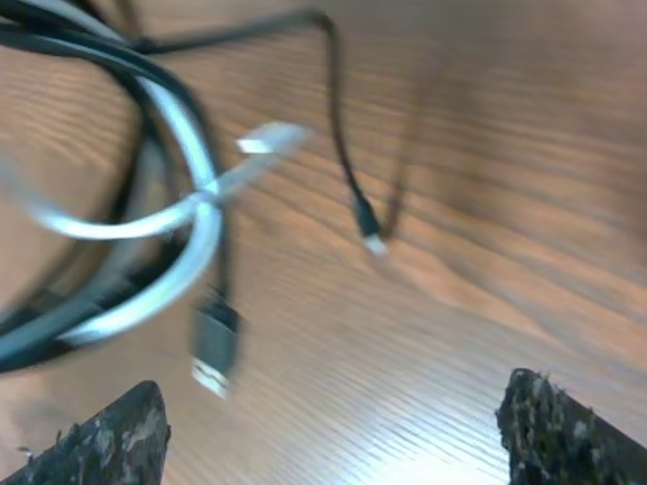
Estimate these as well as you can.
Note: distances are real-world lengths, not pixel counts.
point-to-point distance the point at (580,205)–the point at (491,331): 7 centimetres.
the point at (364,72) camera depth: 30 centimetres.
the point at (315,139) vs the point at (491,331) depth delta: 8 centimetres.
depth diff the point at (13,177) - the point at (580,205): 30 centimetres.
est. distance the point at (359,63) to the point at (13,177): 41 centimetres.
true distance the point at (364,72) to the point at (203,398): 22 centimetres.
the point at (359,63) depth from viewpoint: 30 centimetres.
